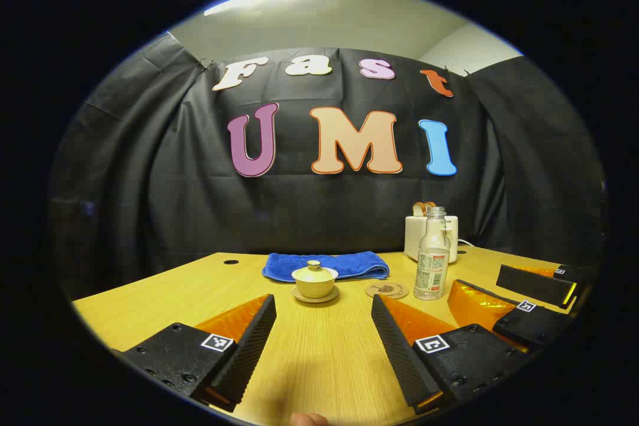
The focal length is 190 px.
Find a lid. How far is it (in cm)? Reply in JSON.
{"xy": [311, 274], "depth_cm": 31.5}
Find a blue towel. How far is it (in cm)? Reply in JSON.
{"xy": [361, 265], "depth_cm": 44.7}
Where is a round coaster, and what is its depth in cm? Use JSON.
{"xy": [393, 290], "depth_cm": 32.9}
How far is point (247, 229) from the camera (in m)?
0.68
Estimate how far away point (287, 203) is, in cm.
67.3
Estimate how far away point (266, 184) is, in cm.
66.7
